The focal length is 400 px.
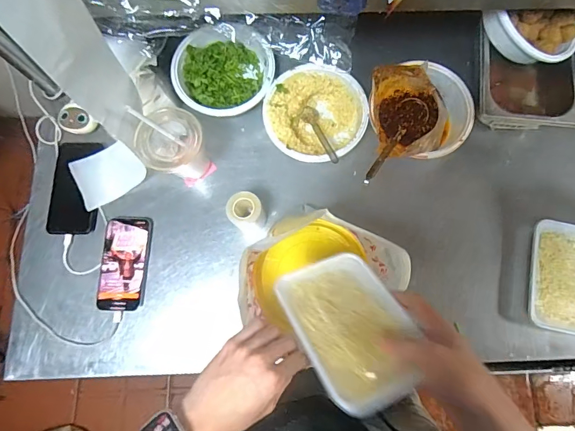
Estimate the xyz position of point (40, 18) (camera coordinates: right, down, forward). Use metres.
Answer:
(-0.246, -0.199, 0.406)

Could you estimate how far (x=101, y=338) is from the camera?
2.153 ft

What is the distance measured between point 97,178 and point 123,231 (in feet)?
0.33

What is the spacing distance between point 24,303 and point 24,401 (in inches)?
40.01

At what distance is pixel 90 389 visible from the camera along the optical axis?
4.476ft

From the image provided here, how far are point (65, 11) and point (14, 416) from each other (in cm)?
147.3

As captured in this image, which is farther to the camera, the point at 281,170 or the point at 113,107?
the point at 281,170

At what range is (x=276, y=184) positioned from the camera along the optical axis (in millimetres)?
678

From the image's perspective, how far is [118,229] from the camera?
671mm

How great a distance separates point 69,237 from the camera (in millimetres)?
684

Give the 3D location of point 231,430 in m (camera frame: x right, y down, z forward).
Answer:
(-0.052, 0.206, 0.409)

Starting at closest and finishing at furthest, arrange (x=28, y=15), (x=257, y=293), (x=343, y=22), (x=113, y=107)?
(x=28, y=15) < (x=343, y=22) < (x=113, y=107) < (x=257, y=293)

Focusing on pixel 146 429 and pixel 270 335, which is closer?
pixel 146 429

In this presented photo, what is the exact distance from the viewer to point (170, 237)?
26.65 inches

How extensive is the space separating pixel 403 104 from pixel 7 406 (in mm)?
1560

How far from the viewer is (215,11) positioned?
0.50 m

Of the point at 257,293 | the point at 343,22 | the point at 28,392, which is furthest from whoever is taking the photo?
the point at 28,392

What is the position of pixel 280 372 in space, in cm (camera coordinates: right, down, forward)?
(-0.5, 15.7, 42.0)

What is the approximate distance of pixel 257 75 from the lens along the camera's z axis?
72.5 centimetres

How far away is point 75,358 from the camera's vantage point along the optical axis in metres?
0.65

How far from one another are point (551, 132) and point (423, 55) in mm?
272

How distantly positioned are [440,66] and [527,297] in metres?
0.40

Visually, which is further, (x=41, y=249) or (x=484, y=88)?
(x=41, y=249)
